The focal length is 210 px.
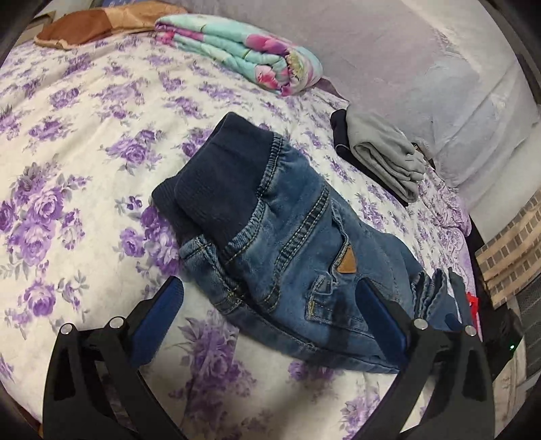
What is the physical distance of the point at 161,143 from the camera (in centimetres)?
14.5

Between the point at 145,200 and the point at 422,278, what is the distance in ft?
0.991

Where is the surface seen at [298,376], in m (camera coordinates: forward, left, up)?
(0.112, -0.019, -0.104)

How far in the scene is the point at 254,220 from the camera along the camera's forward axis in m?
0.110

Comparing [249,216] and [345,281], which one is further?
[345,281]

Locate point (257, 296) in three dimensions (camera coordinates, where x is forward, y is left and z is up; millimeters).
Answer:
(98, 6, -37)

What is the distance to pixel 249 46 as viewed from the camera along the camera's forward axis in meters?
0.338

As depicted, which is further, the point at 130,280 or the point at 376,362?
the point at 376,362

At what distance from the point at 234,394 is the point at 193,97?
300 millimetres

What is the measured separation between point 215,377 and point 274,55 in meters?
0.514

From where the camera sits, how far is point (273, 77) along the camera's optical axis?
358mm

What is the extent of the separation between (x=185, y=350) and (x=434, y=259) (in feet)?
1.808

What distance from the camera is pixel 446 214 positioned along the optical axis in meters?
0.646

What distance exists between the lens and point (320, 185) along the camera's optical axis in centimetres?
15.2

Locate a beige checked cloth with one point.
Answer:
(511,250)

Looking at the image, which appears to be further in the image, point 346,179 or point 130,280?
point 346,179

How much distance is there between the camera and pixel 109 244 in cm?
8.6

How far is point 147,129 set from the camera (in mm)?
144
